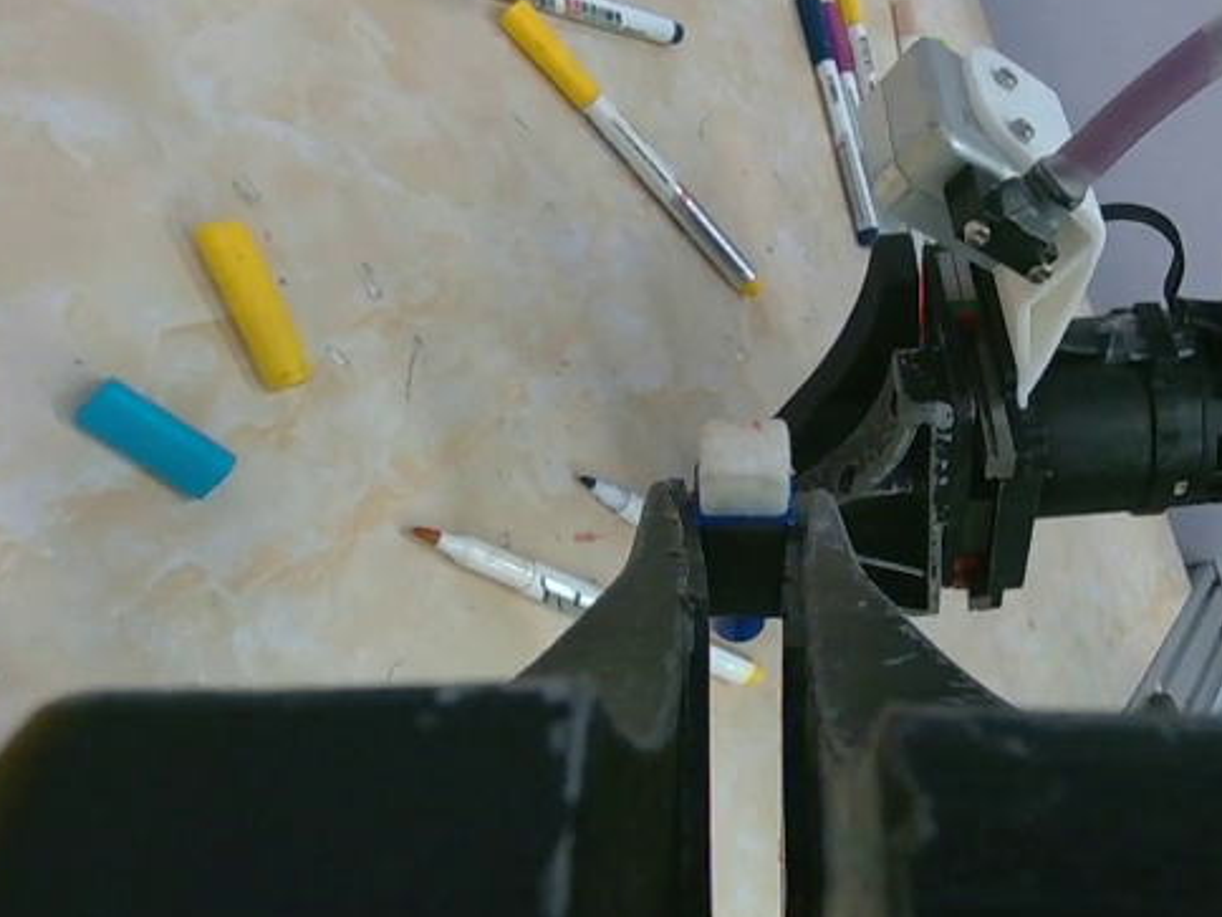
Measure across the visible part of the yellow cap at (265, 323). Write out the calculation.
Physical span ≈ 4.2 cm
Edge pixels: (217, 223), (295, 385)
Apparent span = √((295 − 217)² + (385 − 223)²) = 180 px
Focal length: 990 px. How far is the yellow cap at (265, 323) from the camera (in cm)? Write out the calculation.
Depth = focal length × physical span / apparent span = 990 × 4.2 / 180 = 23.1 cm
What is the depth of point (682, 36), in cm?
42.5
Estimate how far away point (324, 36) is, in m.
0.281
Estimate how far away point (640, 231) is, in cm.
36.5
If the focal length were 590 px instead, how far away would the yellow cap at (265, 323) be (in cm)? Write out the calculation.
Depth = focal length × physical span / apparent span = 590 × 4.2 / 180 = 13.8 cm
